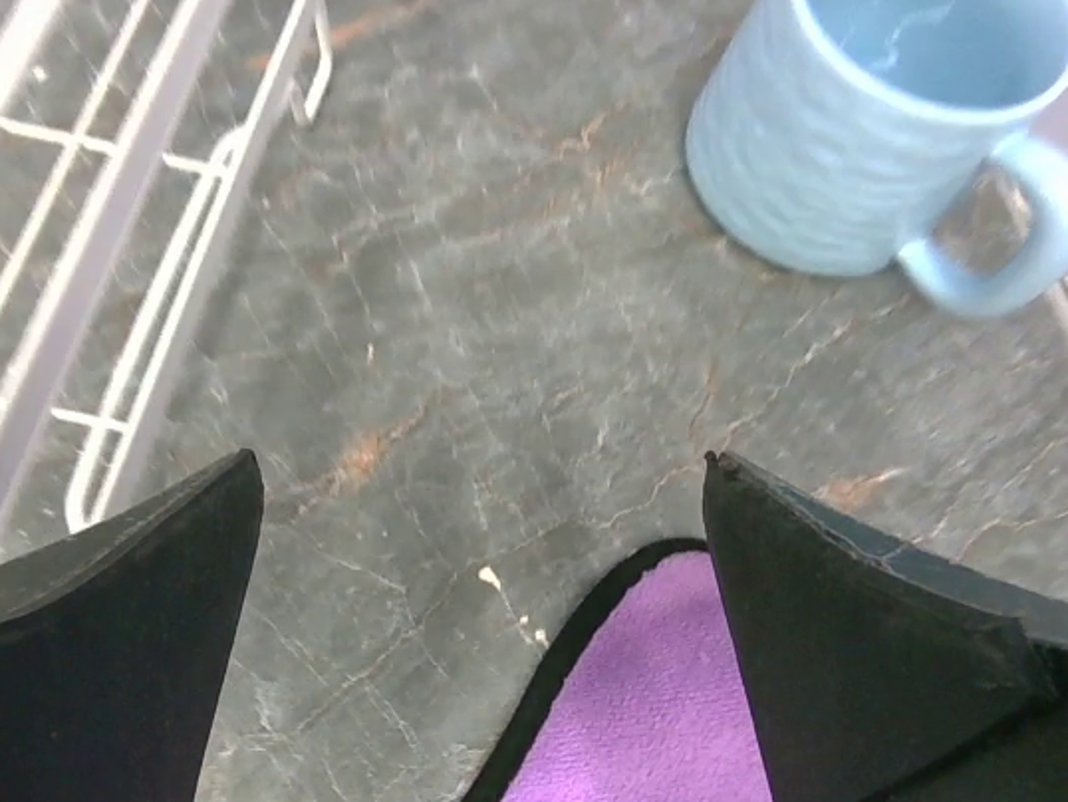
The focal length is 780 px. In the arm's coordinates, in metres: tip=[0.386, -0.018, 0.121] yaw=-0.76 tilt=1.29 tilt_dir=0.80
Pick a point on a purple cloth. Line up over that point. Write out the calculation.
Purple cloth: at (640, 773)
Where the gripper would land: (458, 571)
Offset right in the picture ≈ 0.054 m
Offset up in the picture ≈ -0.058 m
Picture right, in the arm's axes = (cos(yaw), sin(yaw)) = (cos(-0.76), sin(-0.76)) = (0.725, -0.689)
Picture up, in the arm's axes = (-sin(yaw), cos(yaw)) = (0.689, 0.725)
Move = offset right · picture right + offset up · picture up = 0.054 · (0.725, -0.689) + (-0.058) · (0.689, 0.725) = (-0.001, -0.079) m
Target = tip + move = (0.386, -0.018) + (-0.001, -0.079) = (0.385, -0.097) m
Distance to move = √((-0.001)² + (-0.079)²) = 0.079 m
Lined up already (within 0.02 m)? 0.079 ≥ 0.02, so no
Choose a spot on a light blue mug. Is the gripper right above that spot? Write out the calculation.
Light blue mug: at (900, 50)
Where the gripper would land: (458, 571)
Offset right in the picture ≈ 0.160 m
Offset up in the picture ≈ 0.185 m
Picture right, in the arm's axes = (cos(yaw), sin(yaw)) = (cos(-0.76), sin(-0.76)) = (0.725, -0.689)
Picture up, in the arm's axes = (-sin(yaw), cos(yaw)) = (0.689, 0.725)
Move = offset right · picture right + offset up · picture up = 0.160 · (0.725, -0.689) + 0.185 · (0.689, 0.725) = (0.243, 0.024) m
Target = tip + move = (0.386, -0.018) + (0.243, 0.024) = (0.629, 0.006) m
Distance to move = √(0.243² + 0.024²) = 0.244 m
Lined up (within 0.02 m)? 0.244 ≥ 0.02, so no
